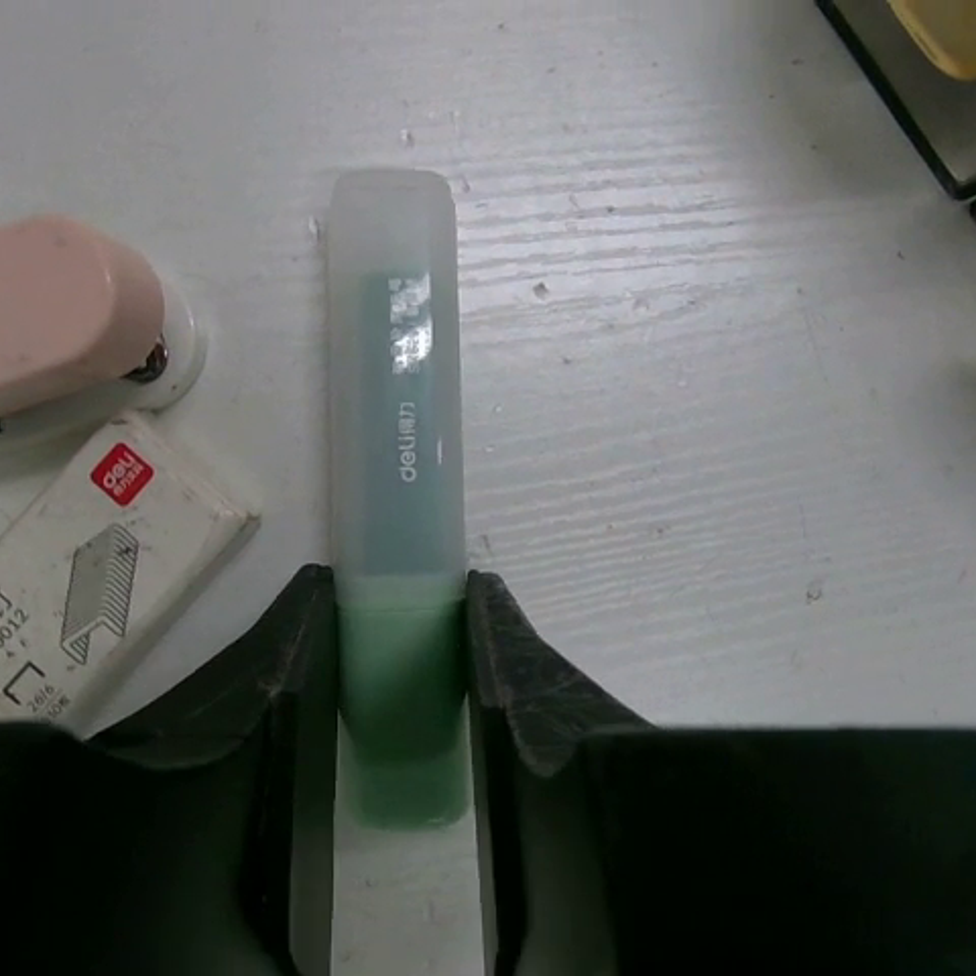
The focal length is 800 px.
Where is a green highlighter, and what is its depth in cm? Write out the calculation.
Pixel: (391, 228)
Opposite edges: (389, 170), (407, 829)
Apparent span = sqrt((407 - 389)^2 + (829 - 170)^2) = 659 px
Actual span: about 12.0 cm
Distance = focal length * actual span / apparent span = 800 * 12.0 / 659 = 14.6 cm
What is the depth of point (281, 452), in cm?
15.2
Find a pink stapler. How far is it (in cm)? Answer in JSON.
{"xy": [13, 336], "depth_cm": 11.2}
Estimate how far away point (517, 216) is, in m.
0.15
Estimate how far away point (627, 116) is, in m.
0.16
